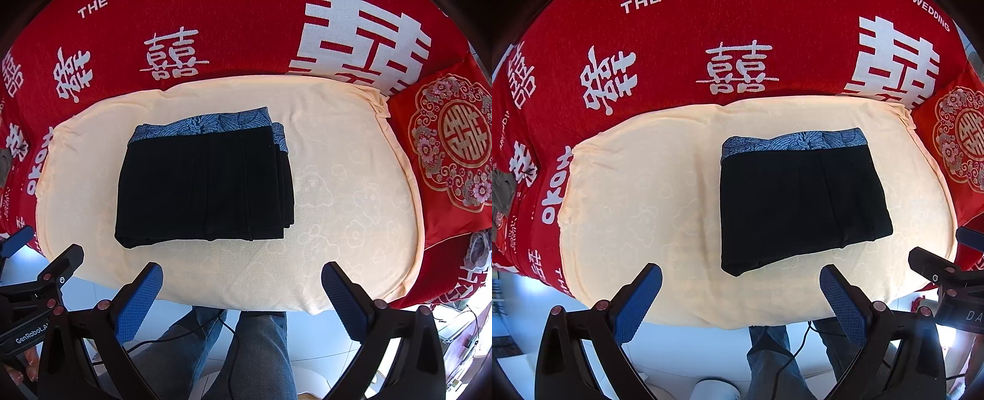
<question>Find the distance between the cream cushion @ <639, 191> and the camera.</question>
<answer>around 37.3 cm</answer>
<question>Find the distance between the spot at <730, 68> and the camera.</question>
<answer>around 34.3 cm</answer>
<question>Find the distance between the pants @ <802, 200> and the camera.</question>
<answer>around 26.3 cm</answer>
<question>Find the distance between the spot at <864, 119> and the camera.</question>
<answer>around 37.4 cm</answer>
<question>Find the distance between the spot at <787, 104> and the camera.</question>
<answer>around 40.1 cm</answer>
